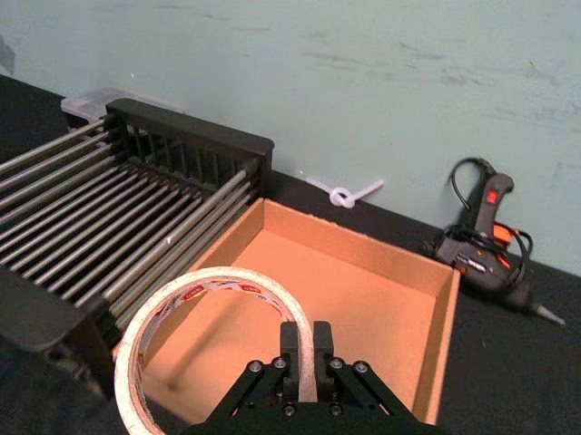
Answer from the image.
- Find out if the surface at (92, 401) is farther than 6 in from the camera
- Yes.
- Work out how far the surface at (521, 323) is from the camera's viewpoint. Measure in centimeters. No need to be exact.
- 32 cm.
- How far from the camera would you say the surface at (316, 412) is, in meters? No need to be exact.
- 0.12 m.
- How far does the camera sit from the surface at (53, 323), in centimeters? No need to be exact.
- 19 cm.
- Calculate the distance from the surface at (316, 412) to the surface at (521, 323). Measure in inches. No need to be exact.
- 11 in.
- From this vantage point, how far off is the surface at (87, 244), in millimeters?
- 341 mm.
